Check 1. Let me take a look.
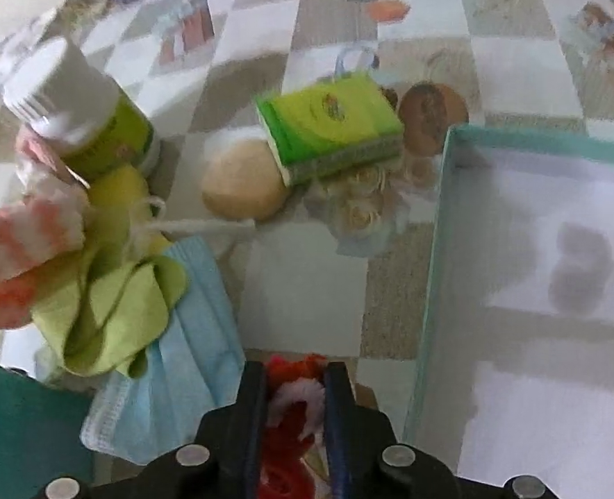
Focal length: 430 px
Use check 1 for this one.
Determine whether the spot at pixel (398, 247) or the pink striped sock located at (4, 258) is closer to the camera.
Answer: pink striped sock located at (4, 258)
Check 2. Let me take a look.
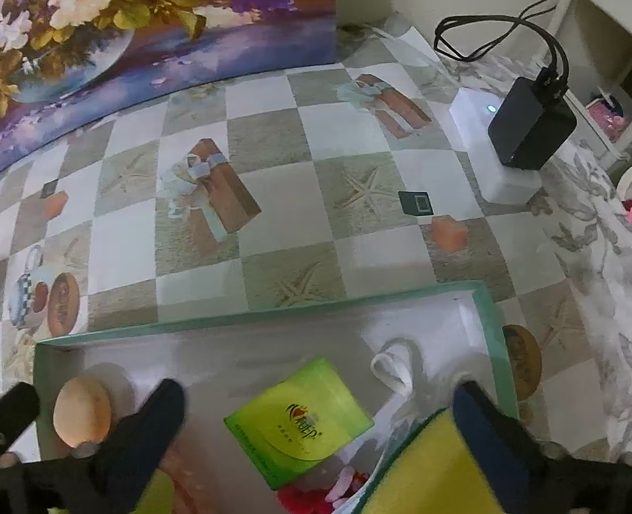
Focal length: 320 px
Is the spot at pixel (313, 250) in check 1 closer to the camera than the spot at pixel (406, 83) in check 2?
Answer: yep
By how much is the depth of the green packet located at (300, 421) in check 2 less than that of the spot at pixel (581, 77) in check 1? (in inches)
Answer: 2.5
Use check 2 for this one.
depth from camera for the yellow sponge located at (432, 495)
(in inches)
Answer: 3.7
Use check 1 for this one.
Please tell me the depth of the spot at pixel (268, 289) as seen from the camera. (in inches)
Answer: 8.3
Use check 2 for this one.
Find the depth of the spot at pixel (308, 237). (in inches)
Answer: 8.5
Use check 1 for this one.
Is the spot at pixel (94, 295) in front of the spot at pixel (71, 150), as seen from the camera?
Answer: yep
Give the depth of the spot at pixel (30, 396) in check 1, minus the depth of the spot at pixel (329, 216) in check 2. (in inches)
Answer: -2.4
